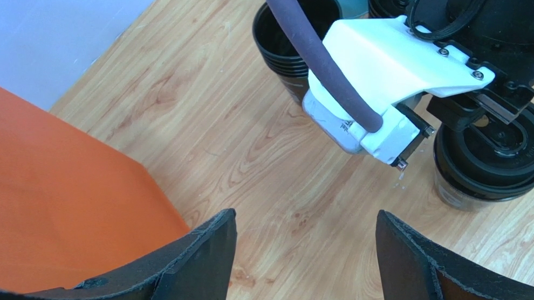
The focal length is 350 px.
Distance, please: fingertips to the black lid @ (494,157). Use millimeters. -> Around 187 mm
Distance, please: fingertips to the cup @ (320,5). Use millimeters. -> Around 288 mm
